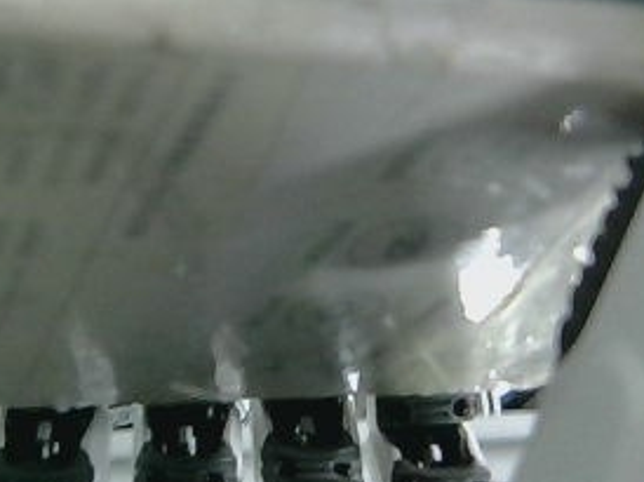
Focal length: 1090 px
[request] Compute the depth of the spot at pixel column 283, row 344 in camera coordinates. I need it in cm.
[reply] 12.0 cm
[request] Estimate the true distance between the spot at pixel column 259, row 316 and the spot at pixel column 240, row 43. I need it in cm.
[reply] 4.5 cm
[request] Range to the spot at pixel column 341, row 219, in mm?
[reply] 95 mm
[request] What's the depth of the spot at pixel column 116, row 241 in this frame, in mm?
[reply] 94 mm
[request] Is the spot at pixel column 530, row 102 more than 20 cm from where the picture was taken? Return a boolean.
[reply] false
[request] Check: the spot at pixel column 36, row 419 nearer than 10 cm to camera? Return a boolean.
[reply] false
